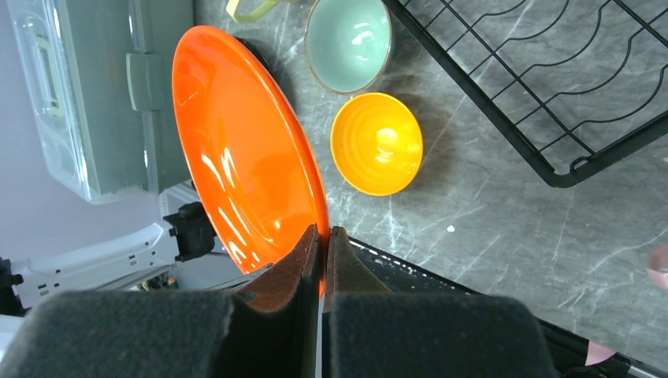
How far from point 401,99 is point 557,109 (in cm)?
17.4

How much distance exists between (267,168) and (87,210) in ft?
2.467

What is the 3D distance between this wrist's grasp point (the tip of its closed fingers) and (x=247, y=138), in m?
0.080

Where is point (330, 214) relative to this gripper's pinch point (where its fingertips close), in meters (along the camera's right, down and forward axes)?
(-0.010, 0.025, 0.403)

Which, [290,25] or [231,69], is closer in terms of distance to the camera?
[231,69]

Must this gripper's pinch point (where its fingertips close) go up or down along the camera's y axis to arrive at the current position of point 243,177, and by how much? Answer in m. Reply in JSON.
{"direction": "up", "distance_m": 0.025}

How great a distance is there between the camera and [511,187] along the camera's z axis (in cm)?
38.7

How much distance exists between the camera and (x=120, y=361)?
0.029m

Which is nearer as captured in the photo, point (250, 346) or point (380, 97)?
point (250, 346)

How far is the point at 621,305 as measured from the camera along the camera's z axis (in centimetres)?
35.5

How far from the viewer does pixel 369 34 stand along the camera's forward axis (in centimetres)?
40.0

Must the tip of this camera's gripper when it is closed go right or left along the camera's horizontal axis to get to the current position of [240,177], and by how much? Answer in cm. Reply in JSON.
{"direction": "left", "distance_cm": 5.7}

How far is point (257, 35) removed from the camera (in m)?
0.541

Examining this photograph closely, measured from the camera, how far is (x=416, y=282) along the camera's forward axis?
0.491m

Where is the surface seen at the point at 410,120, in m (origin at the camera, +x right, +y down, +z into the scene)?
(0.080, -0.076, 0.388)

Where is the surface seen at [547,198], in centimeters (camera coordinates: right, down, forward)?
(22.5, 1.2, 36.9)

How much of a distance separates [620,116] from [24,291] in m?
0.684

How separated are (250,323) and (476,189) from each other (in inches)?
16.12

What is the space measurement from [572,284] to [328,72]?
0.376 m

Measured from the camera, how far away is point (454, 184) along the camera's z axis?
423mm

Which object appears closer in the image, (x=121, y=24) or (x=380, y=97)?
(x=380, y=97)

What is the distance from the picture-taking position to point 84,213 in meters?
0.737

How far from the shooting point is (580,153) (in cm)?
33.0

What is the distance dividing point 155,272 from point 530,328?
0.605 meters

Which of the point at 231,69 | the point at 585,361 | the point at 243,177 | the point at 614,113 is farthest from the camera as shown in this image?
the point at 585,361

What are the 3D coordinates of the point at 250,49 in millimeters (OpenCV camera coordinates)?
(-137, -212, 521)

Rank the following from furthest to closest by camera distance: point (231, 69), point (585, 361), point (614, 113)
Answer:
1. point (585, 361)
2. point (614, 113)
3. point (231, 69)
